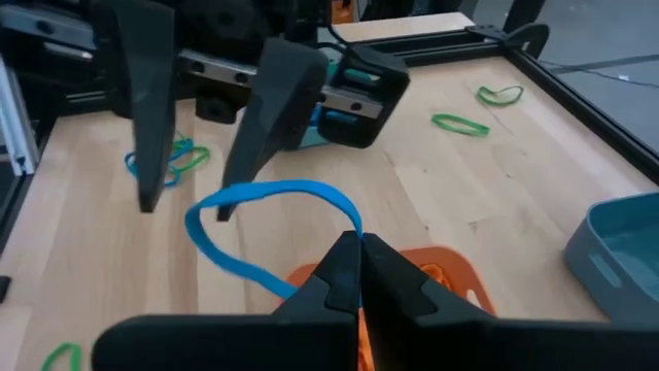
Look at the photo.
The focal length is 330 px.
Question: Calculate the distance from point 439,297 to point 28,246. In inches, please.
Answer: 16.5

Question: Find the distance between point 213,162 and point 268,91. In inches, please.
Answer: 11.7

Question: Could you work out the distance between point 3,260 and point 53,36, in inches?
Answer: 11.8

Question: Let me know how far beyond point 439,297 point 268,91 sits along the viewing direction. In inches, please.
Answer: 2.9

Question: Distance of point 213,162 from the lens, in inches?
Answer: 16.1

